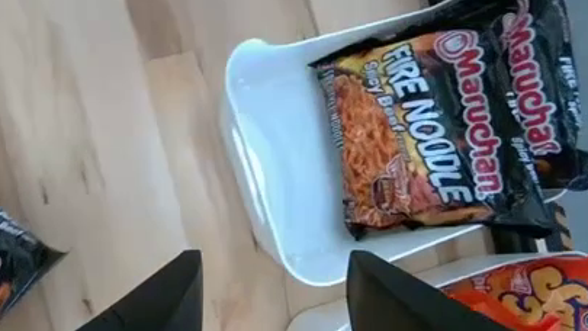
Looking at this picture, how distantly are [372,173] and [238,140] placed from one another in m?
0.092

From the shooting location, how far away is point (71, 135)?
297 mm

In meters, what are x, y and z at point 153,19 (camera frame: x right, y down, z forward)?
(-0.098, -0.101, 0.323)

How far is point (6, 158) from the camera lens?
28.2 centimetres

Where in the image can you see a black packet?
[444, 116]

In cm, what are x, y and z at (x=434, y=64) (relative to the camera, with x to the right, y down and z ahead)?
(8.1, -5.9, 29.2)

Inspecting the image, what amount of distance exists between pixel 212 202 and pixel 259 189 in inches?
3.11

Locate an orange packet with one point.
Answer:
[553,312]

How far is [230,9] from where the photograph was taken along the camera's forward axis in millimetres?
341

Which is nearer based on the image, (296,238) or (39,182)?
(39,182)

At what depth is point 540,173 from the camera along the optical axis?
11.45 inches

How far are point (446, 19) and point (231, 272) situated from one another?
21.1 cm

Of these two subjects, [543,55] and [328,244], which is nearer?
[543,55]

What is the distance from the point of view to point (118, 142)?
1.004ft

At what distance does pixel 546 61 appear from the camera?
27.5 centimetres

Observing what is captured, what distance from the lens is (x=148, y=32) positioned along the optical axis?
1.053 feet

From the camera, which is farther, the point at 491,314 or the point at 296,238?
the point at 296,238

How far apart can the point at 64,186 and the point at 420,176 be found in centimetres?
22.4

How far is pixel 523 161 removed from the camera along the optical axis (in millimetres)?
271
